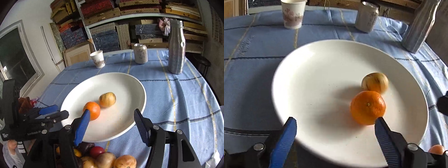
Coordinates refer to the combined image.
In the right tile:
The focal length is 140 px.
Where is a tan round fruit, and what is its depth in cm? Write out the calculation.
Location: (375, 83)
Opposite edges: (362, 79), (388, 85)
Apparent span = sqrt((388 - 362)^2 + (85 - 79)^2) = 27 px
True span ≈ 4.3 cm
Depth = focal length * true span / apparent span = 140 * 4.3 / 27 = 22.3 cm
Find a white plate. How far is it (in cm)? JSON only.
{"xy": [315, 80], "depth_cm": 23.8}
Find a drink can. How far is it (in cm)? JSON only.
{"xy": [367, 17], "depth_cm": 38.3}
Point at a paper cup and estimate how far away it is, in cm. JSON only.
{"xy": [293, 12], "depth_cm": 32.6}
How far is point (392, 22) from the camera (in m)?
0.528
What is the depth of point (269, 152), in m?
0.068
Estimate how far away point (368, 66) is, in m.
0.292
